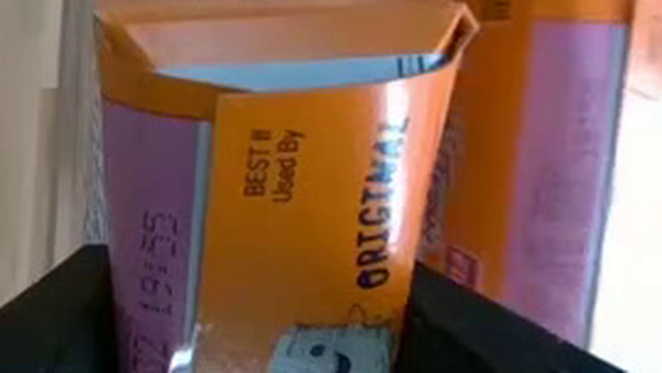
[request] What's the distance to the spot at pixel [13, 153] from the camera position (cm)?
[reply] about 34.0 centimeters
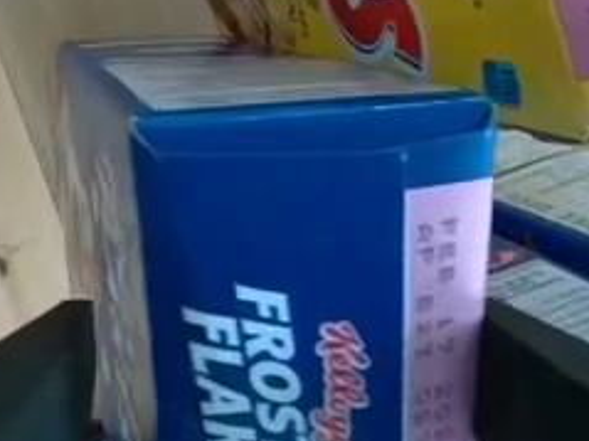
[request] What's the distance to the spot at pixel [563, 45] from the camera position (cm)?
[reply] about 9.7 centimeters
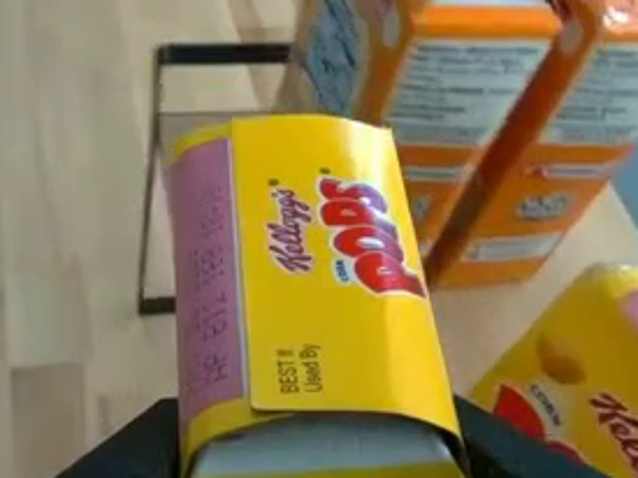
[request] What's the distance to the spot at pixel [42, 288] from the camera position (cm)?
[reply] about 41.4 centimeters
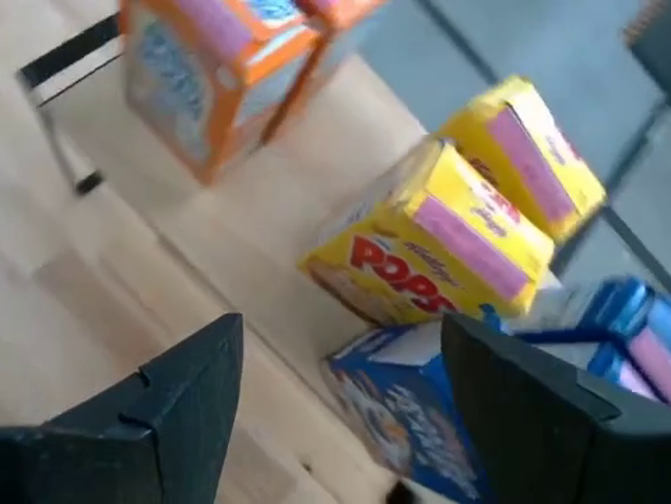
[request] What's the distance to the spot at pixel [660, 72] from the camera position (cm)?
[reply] about 224.5 centimeters
